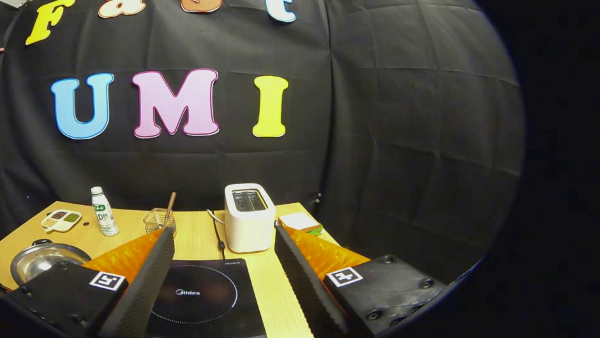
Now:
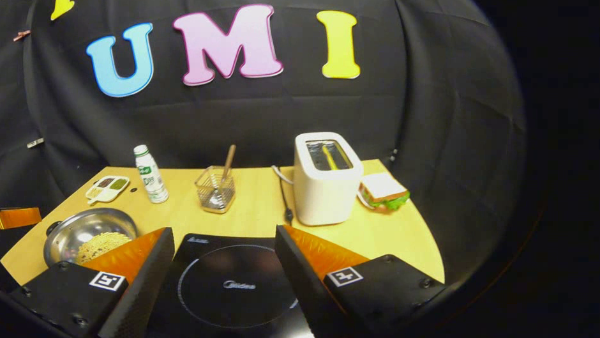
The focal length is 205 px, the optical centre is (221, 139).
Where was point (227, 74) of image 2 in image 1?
[172, 131]
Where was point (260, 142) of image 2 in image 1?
[195, 189]
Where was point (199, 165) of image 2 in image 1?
[143, 207]
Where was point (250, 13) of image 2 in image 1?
[198, 77]
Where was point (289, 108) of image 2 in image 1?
[221, 162]
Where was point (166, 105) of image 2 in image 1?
[116, 153]
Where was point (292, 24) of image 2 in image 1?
[232, 89]
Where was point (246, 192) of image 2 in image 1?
[185, 228]
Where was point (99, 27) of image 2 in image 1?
[67, 66]
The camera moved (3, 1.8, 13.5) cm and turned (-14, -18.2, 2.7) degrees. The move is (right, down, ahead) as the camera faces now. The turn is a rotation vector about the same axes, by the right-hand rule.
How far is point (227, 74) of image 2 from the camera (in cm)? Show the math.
In image 1: (172, 131)
Lens distortion: too large to triangulate
Estimated depth ≈ 71.7 cm
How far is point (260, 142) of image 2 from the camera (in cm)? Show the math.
In image 1: (195, 189)
Lens distortion: too large to triangulate
Estimated depth ≈ 80.3 cm
